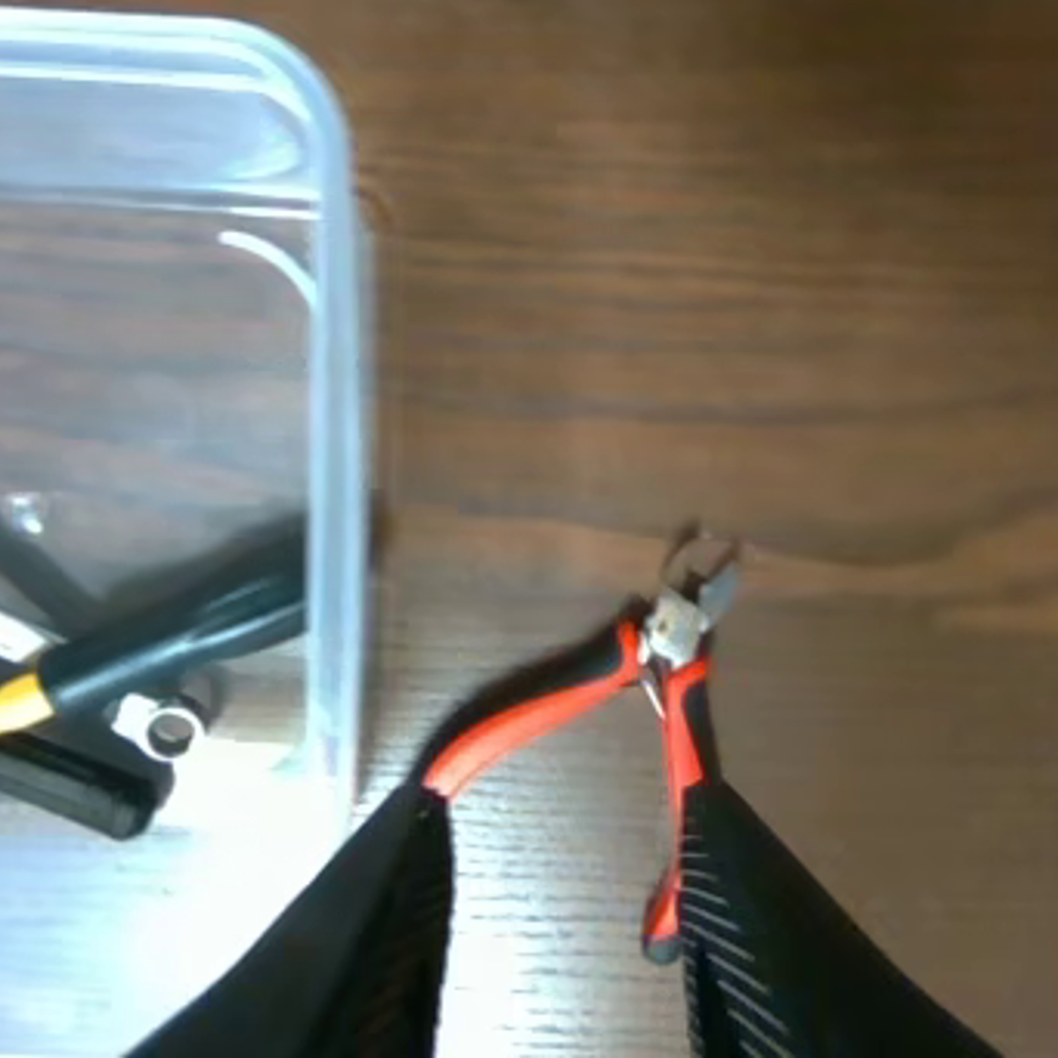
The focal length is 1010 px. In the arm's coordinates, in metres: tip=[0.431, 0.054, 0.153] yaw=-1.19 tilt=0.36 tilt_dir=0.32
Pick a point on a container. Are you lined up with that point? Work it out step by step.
Container: pixel (38, 187)
Where the gripper would land: (536, 585)
Error right in the picture ≈ -0.123 m
Error up in the picture ≈ 0.099 m
Picture right, in the arm's axes = (cos(yaw), sin(yaw)) = (cos(-1.19), sin(-1.19)) = (0.372, -0.928)
Picture up, in the arm's axes = (-sin(yaw), cos(yaw)) = (0.928, 0.372)
Move = error right * picture right + error up * picture up = -0.123 * (0.372, -0.928) + 0.099 * (0.928, 0.372) = (0.046, 0.151) m
New position = tip + move = (0.431, 0.054) + (0.046, 0.151) = (0.477, 0.205) m
Distance to move = sqrt(0.046^2 + 0.151^2) = 0.158 m
Lined up (within 0.02 m)? 0.158 >= 0.02, so no
